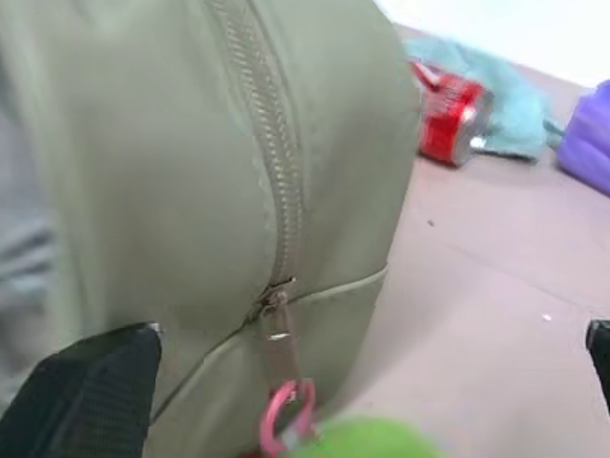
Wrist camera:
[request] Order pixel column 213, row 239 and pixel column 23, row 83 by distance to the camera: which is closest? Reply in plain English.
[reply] Depth-wise, of pixel column 213, row 239 and pixel column 23, row 83, the nearer is pixel column 23, row 83.
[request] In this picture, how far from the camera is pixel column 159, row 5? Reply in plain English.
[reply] Along the camera's viewing axis, pixel column 159, row 5 is 111 millimetres out.
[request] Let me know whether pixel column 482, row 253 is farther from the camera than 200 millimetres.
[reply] Yes
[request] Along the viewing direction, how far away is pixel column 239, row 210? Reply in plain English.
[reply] The z-distance from the camera to pixel column 239, row 210 is 116 millimetres.
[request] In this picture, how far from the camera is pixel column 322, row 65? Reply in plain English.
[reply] The distance between the camera and pixel column 322, row 65 comes out to 131 millimetres.
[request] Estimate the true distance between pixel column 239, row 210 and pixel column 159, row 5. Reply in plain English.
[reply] Going straight from pixel column 239, row 210 to pixel column 159, row 5 covers 39 millimetres.
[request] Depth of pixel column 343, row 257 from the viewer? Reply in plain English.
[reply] The distance between the camera and pixel column 343, row 257 comes out to 155 millimetres.
